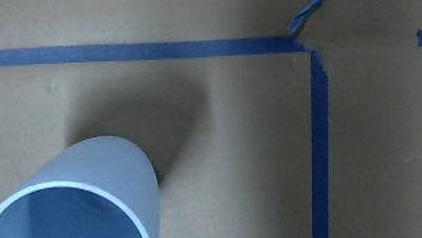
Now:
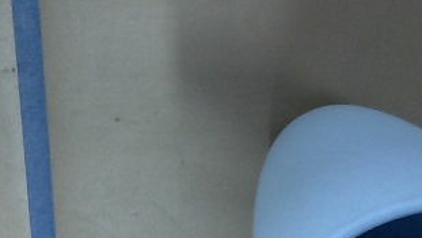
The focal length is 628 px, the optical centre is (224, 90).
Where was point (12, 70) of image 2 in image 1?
out of view
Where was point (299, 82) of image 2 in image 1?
[84, 123]
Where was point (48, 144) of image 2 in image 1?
out of view
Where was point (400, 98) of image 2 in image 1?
[149, 129]
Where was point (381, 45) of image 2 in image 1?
[131, 97]
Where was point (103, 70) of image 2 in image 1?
out of view
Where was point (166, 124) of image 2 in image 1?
[5, 153]
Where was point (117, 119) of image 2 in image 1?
out of view
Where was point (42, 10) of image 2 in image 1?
out of view
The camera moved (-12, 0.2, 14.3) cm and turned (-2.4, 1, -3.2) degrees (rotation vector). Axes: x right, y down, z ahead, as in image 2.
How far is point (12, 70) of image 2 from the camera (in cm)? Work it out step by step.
In image 1: out of view, so can't triangulate
Depth ≈ 23.5 cm
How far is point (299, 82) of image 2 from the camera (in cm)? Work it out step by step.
In image 1: (84, 123)
Lens distortion: small
Without the rotation = (84, 123) rotated by (2.4, -1, 3.2) degrees = (72, 89)
Parallax in x = 72 − 299 = -227 px
Pixels from centre = 72 − 224 = -152 px
Depth = (focal length × move right − pixels from centre × move ahead) ÷ parallax = (628 × (-12) − (-152) × 14.3) ÷ (-227) = (-7536 − (-2173.6)) ÷ (-227) = -5362.4 ÷ (-227) = 23.6 cm
